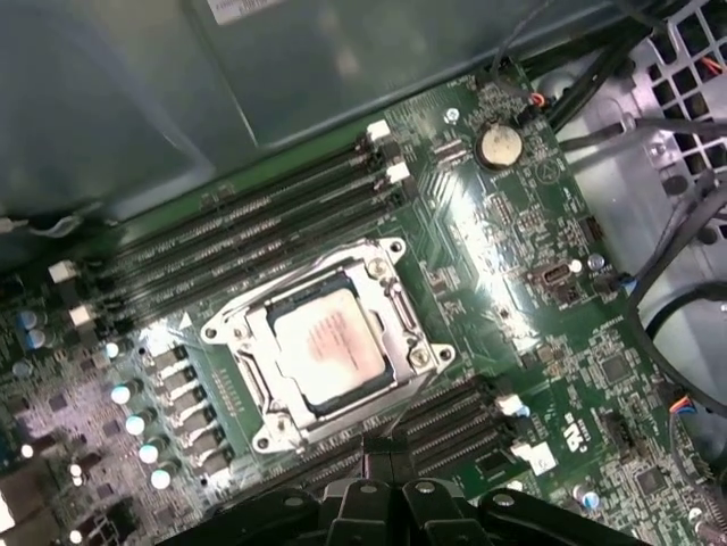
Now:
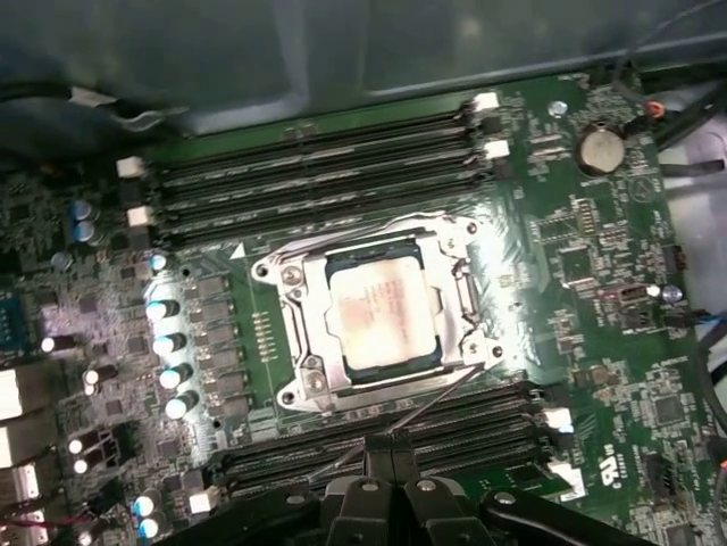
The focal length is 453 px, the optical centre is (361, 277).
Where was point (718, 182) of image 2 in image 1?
[622, 143]
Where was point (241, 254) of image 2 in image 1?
[188, 322]
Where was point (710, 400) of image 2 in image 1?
[650, 352]
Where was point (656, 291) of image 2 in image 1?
[577, 266]
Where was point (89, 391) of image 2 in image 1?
[77, 482]
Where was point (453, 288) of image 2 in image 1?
[390, 307]
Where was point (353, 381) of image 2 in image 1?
[318, 414]
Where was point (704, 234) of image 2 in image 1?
[618, 197]
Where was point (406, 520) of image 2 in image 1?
on the gripper
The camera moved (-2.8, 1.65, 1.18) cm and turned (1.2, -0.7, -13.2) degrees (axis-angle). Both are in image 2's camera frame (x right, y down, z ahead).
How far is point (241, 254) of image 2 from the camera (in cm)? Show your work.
In image 1: (188, 322)
Lens distortion: small
Without the rotation = (188, 322) rotated by (-1.2, 0.7, 13.2) degrees = (187, 291)
Parallax in x = 187 - 241 = -54 px
Pixels from centre = 187 - 361 = -174 px
Depth = (focal length * move right - pixels from centre * move ahead) / parallax = (453 * (-2.8) - (-174) * 1.18) / (-54) = (-1268.4 - (-205.32)) / (-54) = -1063.08 / (-54) = 19.7 cm
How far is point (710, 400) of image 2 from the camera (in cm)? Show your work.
In image 1: (650, 352)
Lens distortion: small
Without the rotation = (650, 352) rotated by (-1.2, 0.7, 13.2) degrees = (633, 428)
Parallax in x = 633 - 710 = -77 px
Pixels from centre = 633 - 361 = 272 px
Depth = (focal length * move right - pixels from centre * move ahead) / parallax = (453 * (-2.8) - 272 * 1.18) / (-77) = (-1268.4 - 320.96) / (-77) = -1589.36 / (-77) = 20.6 cm
